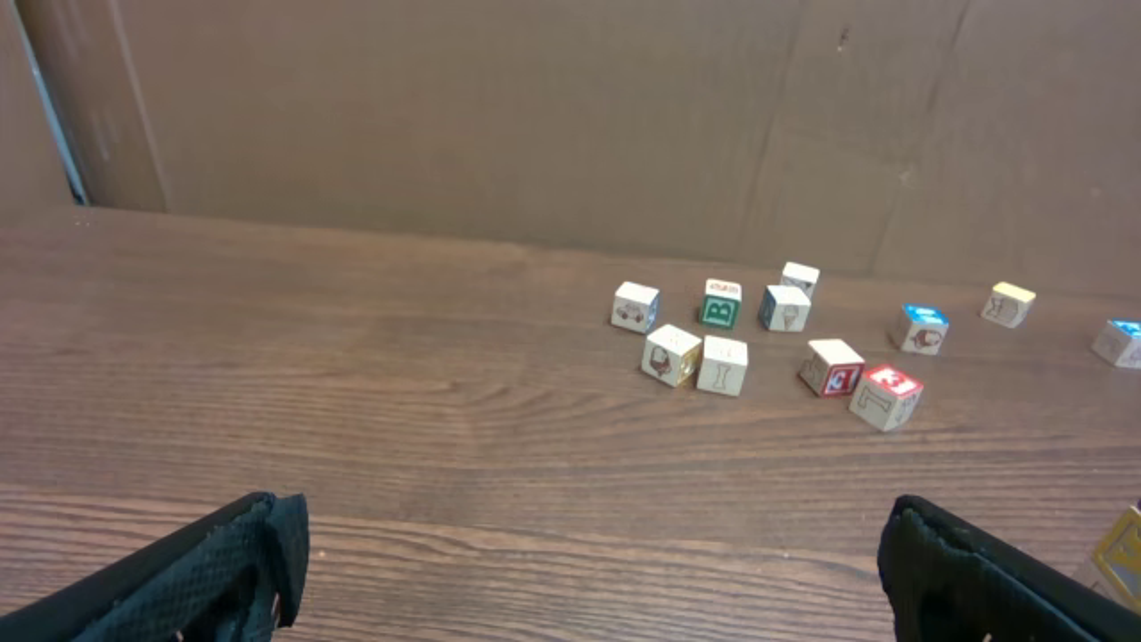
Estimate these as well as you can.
### Jaw opening for the red-faced cube at [888, 391]? I need it in millimeters. Roughly is fine.
The red-faced cube at [888, 391] is approximately 39 millimeters in width.

### Can you tell how far the red-faced cube at [888, 391] is from the camera? I need it in millimeters. Roughly is fine.
Relative to the camera, the red-faced cube at [888, 391] sits at a depth of 387 millimeters.

